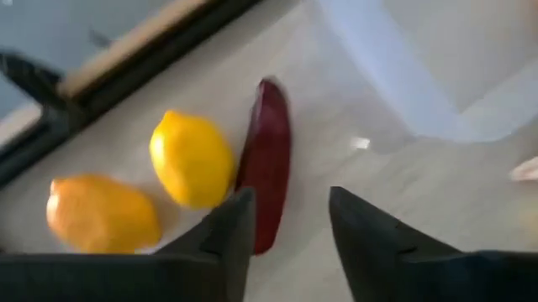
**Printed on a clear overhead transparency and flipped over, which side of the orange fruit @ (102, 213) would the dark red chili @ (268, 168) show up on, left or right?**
left

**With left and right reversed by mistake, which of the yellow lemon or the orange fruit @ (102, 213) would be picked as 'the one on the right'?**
the orange fruit

